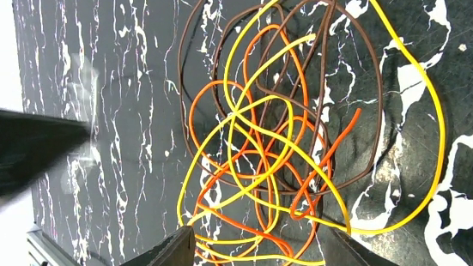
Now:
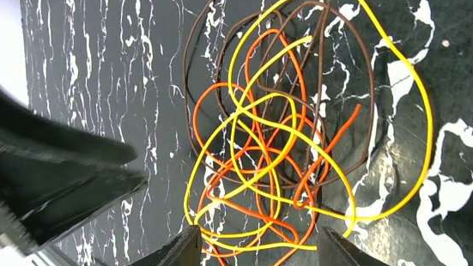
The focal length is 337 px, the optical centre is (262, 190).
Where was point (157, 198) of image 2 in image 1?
[152, 197]
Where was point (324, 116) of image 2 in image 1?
[326, 120]
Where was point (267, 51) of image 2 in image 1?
[267, 48]
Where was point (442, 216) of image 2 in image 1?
[452, 234]
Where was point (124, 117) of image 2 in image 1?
[118, 112]
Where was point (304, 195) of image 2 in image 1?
[304, 203]
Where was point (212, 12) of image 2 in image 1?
[209, 4]
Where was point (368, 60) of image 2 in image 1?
[376, 62]
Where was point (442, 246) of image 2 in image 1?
out of view
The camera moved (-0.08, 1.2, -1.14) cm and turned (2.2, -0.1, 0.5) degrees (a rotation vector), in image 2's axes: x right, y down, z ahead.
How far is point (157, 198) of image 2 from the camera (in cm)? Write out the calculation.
In image 1: (152, 197)
Lens distortion: small
Without the rotation = (152, 197) rotated by (-2.2, 0.1, -0.5) degrees = (153, 211)
Disparity in y = 211 - 198 = 13 px
Pixels from centre = 211 - 190 = 21 px
Depth = (focal length * move down - pixels from centre * move ahead) / disparity = (337 * 1.2 - 21 * (-1.14)) / 13 = (404.4 - (-23.94)) / 13 = 428.34 / 13 = 32.9 cm
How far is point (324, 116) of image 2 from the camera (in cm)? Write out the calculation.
In image 1: (326, 120)
Lens distortion: small
Without the rotation = (326, 120) rotated by (-2.2, 0.1, -0.5) degrees = (326, 133)
Disparity in y = 133 - 116 = 17 px
Pixels from centre = 133 - 190 = -57 px
Depth = (focal length * move down - pixels from centre * move ahead) / disparity = (337 * 1.2 - (-57) * (-1.14)) / 17 = (404.4 - 64.98) / 17 = 339.42 / 17 = 20.0 cm
